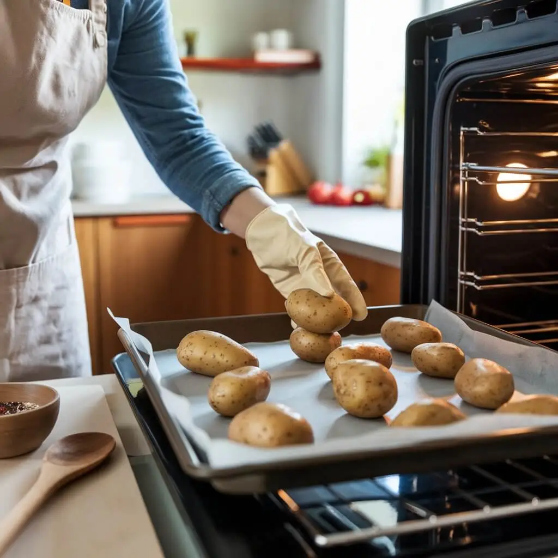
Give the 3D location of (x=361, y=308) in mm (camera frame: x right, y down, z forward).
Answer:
(121, 44, 1105)

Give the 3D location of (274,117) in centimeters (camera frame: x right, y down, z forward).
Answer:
(-2, -80, 371)

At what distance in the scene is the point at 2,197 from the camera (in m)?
1.20

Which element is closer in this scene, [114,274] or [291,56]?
[114,274]

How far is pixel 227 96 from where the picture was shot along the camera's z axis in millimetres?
3623

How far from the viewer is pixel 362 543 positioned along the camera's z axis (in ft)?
1.98

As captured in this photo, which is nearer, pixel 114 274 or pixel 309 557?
pixel 309 557

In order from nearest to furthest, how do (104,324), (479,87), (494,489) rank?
1. (494,489)
2. (479,87)
3. (104,324)

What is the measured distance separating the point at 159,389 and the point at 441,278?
1.71 ft

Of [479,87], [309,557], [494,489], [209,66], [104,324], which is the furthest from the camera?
[209,66]

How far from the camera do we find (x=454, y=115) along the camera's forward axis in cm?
107

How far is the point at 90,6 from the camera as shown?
120 centimetres

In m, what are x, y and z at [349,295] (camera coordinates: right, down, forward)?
(0.11, 0.02, 1.13)

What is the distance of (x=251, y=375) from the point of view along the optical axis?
83 cm

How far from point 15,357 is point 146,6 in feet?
2.09

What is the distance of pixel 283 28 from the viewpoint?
3.68 m

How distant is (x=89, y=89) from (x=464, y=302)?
717 mm

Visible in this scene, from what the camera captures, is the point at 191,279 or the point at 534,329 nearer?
the point at 534,329

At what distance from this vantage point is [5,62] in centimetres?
111

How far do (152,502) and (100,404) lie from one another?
236mm

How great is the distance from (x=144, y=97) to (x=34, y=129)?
23 centimetres

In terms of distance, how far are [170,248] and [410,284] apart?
1892 millimetres

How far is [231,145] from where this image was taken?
369 cm
